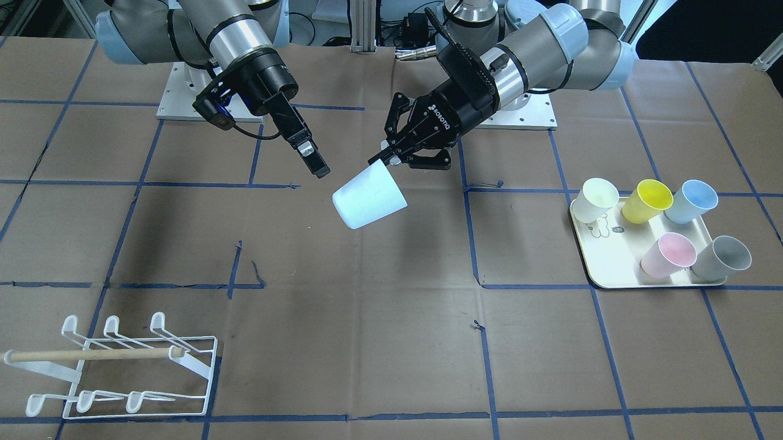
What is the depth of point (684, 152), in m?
1.08
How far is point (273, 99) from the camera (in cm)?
52.0
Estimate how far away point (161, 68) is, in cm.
112.3
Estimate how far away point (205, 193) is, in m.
0.94
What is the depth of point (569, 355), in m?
0.80
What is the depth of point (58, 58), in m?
1.13
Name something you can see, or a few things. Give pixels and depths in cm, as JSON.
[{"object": "white wire cup rack", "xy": [163, 374], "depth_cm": 75.0}]
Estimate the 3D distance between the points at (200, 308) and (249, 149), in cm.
39.0
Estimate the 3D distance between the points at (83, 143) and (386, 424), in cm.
92.8
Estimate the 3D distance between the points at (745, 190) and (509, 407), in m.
0.81
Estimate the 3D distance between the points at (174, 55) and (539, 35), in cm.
53.3
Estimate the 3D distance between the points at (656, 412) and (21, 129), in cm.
148.3
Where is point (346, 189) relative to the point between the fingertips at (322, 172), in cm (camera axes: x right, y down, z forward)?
3.7, 2.6, -2.4
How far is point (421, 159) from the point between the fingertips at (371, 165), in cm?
7.2
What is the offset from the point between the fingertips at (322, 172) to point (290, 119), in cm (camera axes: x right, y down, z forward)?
-2.5, -5.4, -7.9
